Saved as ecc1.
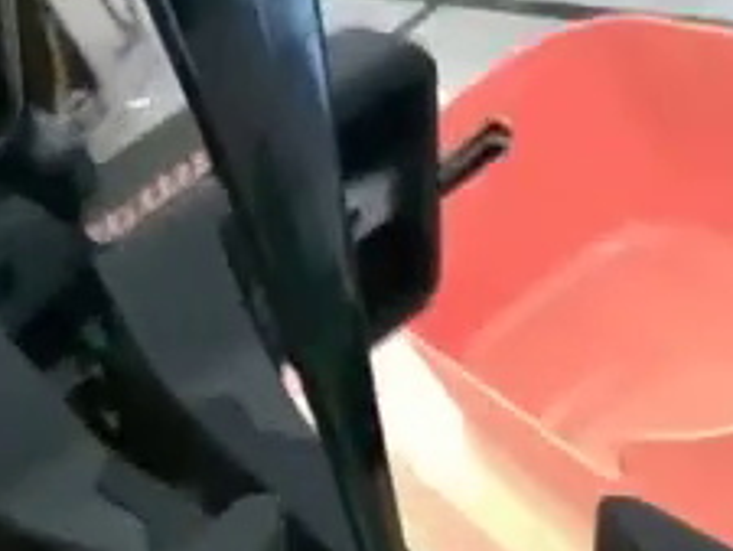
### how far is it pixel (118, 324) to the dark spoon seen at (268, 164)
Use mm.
59 millimeters

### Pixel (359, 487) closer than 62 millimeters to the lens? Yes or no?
no

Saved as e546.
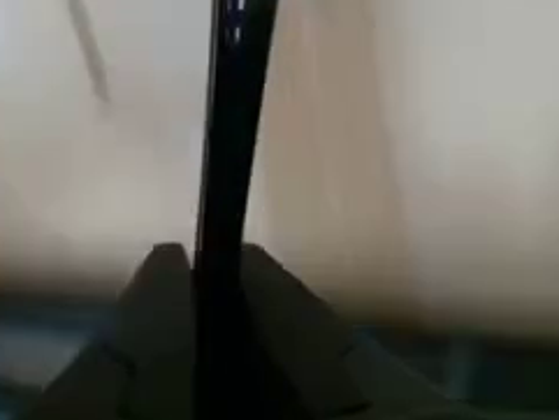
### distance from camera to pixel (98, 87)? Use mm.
203 millimeters

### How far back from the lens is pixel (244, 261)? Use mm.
98 millimeters

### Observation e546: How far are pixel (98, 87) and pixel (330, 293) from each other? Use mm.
88 millimeters

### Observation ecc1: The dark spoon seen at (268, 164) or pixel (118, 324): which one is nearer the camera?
the dark spoon seen at (268, 164)

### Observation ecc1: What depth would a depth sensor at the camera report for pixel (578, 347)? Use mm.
526 millimeters

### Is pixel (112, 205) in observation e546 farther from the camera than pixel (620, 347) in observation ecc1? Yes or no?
no

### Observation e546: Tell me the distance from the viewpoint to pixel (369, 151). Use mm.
193 millimeters

